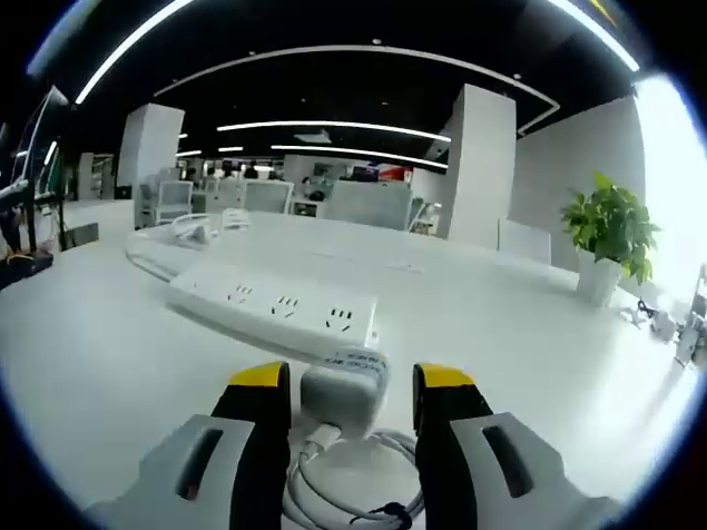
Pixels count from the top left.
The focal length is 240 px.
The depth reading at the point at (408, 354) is 19 cm.
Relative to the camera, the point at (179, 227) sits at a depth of 38 cm.
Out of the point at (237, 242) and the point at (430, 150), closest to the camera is the point at (237, 242).
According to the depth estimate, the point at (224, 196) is 251 cm from the camera.
